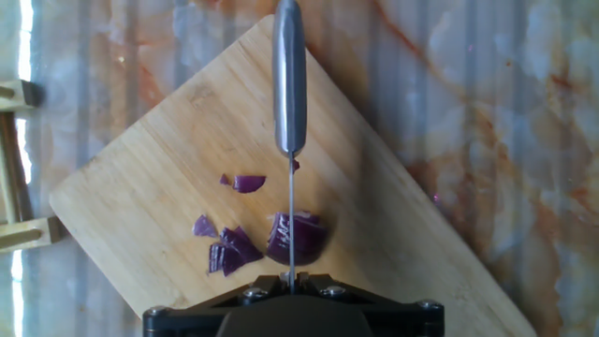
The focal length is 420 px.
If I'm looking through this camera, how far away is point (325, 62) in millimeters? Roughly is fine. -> about 351 mm
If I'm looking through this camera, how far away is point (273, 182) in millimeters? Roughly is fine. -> about 334 mm
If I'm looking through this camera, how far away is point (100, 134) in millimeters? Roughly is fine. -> about 350 mm
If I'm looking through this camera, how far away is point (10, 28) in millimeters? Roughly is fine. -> about 349 mm
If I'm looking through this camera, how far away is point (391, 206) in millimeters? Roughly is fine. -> about 335 mm
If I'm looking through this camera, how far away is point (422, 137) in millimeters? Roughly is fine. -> about 352 mm
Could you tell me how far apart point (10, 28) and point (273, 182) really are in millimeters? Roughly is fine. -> about 253 mm
